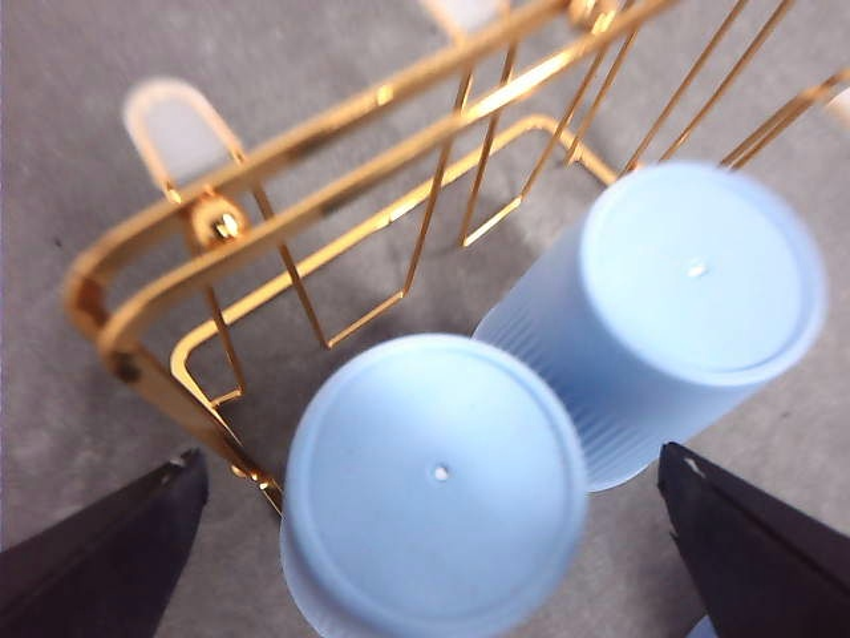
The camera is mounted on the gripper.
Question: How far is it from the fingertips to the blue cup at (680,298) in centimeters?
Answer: approx. 6.5 centimeters

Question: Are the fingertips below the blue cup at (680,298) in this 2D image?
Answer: yes

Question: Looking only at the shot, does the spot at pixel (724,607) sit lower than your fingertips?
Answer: yes

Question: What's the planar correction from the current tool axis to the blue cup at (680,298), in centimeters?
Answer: right 5.4 centimeters, then up 2.8 centimeters

